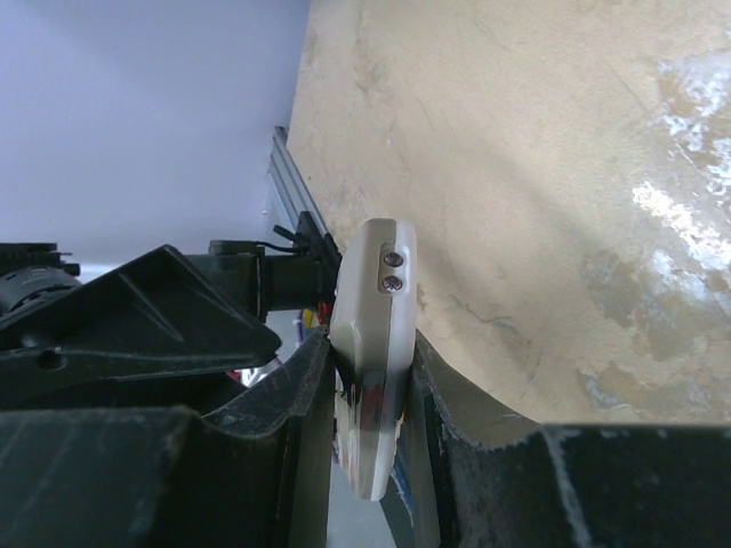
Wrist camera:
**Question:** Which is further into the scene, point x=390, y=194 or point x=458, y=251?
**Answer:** point x=390, y=194

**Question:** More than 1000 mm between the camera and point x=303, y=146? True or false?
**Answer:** false

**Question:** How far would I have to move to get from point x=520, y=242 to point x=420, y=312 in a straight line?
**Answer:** approximately 116 mm

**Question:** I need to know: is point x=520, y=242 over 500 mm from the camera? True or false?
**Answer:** false

